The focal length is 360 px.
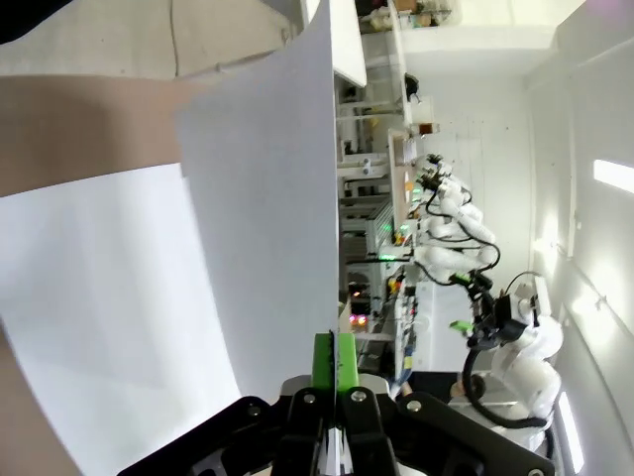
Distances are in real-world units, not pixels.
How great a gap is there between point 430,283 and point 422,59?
2551 mm

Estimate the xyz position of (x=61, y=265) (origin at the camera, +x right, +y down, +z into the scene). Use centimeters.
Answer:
(-18.5, 0.7, 20.8)

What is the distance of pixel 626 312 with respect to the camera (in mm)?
2018

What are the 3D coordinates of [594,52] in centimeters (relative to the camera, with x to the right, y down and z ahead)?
(221.3, -163.8, 193.0)

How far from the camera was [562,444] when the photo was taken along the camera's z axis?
8.874ft

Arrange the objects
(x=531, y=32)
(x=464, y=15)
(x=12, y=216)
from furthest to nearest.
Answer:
(x=464, y=15) > (x=531, y=32) > (x=12, y=216)

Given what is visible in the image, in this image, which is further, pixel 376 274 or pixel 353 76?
pixel 376 274

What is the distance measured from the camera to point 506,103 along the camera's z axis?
3.742m

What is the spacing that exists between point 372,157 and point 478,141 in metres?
1.581

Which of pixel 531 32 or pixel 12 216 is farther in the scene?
pixel 531 32

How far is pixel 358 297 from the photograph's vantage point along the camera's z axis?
244.1 centimetres

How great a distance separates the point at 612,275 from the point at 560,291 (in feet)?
3.751

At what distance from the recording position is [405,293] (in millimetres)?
2555

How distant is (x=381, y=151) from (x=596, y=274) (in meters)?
2.652

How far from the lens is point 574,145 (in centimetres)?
272.7

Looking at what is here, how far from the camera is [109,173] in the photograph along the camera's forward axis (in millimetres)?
249

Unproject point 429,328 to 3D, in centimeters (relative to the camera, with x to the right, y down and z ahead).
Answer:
(73.6, 50.3, 232.3)

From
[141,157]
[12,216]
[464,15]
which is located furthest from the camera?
[464,15]

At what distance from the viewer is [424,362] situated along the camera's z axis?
2.347 metres

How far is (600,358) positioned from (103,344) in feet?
11.437

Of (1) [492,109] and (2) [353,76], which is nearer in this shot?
(2) [353,76]

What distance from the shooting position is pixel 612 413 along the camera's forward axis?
2.025 meters
